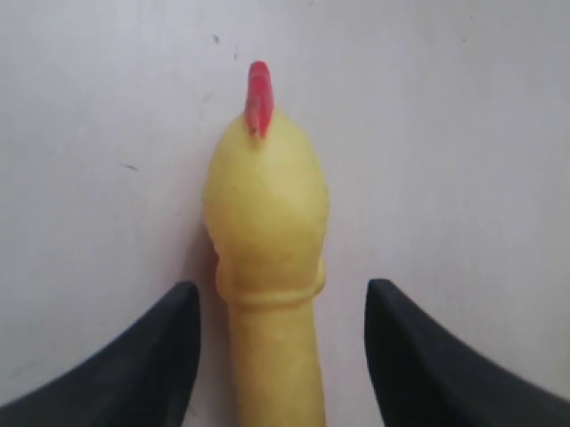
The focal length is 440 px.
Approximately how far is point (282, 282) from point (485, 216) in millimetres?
143

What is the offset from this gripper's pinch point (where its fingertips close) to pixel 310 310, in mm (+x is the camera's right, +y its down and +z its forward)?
(8, 1, 4)

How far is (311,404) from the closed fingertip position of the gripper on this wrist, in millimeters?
25

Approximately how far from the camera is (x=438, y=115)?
0.220m

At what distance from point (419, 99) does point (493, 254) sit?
0.084m

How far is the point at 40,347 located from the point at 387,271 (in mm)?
132

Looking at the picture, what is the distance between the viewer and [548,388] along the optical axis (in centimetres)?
21.2

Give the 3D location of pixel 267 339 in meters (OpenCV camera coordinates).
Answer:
(-0.004, 0.038, 0.116)

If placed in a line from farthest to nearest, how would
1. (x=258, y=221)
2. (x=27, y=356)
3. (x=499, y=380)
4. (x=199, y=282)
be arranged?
(x=199, y=282), (x=27, y=356), (x=258, y=221), (x=499, y=380)

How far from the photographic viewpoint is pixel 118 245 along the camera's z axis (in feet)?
0.488

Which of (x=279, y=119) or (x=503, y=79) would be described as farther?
(x=503, y=79)

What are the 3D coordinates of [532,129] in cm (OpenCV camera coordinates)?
(13.7, -3.6, 24.4)

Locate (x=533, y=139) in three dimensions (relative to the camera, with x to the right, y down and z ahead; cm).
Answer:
(13.6, -3.1, 24.2)

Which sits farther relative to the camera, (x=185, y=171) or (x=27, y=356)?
(x=185, y=171)

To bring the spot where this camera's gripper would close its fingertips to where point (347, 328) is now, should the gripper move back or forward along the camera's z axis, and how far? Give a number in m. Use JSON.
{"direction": "forward", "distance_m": 0.057}

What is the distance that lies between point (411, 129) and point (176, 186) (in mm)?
116

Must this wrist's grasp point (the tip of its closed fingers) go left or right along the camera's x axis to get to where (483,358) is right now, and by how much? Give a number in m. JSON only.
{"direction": "right", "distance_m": 0.036}

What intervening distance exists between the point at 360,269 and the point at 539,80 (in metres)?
0.165

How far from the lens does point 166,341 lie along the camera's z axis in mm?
88

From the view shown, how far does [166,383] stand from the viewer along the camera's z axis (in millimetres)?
88

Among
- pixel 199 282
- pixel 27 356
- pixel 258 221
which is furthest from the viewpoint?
pixel 199 282

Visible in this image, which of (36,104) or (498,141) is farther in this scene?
(498,141)

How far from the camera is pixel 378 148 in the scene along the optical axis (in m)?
0.202

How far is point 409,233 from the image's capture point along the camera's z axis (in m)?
0.199

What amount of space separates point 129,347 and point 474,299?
0.171 metres

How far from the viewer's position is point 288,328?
11.7 centimetres

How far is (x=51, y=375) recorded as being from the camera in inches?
5.24
